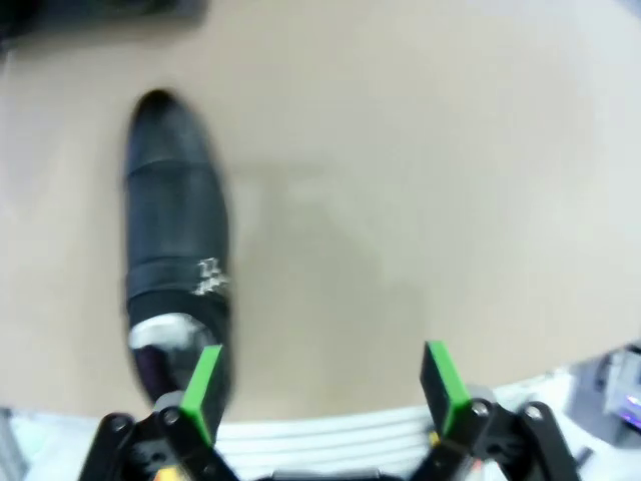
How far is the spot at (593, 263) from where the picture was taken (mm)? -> About 403 millimetres from the camera.
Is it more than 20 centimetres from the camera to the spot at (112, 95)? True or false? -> true
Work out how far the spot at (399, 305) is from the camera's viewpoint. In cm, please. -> It's roughly 35.4 centimetres from the lens.
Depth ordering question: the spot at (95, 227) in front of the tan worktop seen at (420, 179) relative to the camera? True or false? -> true
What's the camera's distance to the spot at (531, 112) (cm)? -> Its depth is about 34.7 centimetres.
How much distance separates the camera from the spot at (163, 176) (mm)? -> Roughly 249 millimetres from the viewpoint.
